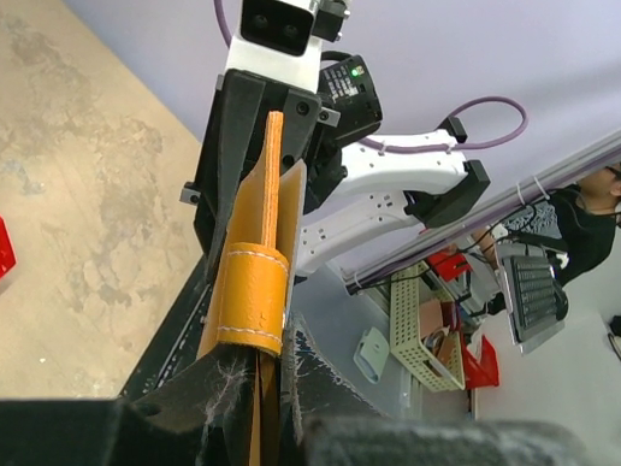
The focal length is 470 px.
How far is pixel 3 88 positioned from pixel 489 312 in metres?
1.553

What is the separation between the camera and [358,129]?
0.384 metres

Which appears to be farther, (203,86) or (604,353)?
(604,353)

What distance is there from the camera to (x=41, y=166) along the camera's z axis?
630 millimetres

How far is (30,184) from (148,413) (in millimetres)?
645

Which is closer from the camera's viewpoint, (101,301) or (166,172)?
(101,301)

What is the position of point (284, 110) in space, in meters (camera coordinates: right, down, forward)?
(-0.016, -0.072, 0.278)

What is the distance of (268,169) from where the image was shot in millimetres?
118

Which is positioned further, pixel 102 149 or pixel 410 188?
pixel 102 149

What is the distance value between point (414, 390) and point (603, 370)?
7.344 feet

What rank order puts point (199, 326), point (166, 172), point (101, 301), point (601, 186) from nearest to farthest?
point (101, 301)
point (199, 326)
point (166, 172)
point (601, 186)

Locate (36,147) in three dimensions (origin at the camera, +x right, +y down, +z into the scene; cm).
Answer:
(-38.1, -11.9, 63.8)

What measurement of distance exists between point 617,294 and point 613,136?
244.7 cm

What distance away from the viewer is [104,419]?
0.032 m

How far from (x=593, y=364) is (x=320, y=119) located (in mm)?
3106

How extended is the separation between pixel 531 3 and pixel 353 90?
523mm

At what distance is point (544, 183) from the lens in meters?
0.851

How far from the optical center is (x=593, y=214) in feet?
5.295

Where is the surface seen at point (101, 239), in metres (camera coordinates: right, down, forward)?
(-0.295, 0.009, 0.650)

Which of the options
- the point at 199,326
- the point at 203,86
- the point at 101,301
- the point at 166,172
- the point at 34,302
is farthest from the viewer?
the point at 203,86

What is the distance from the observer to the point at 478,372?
3.016 metres

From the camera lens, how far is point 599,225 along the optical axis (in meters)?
1.604

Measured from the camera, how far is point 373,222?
0.639 meters
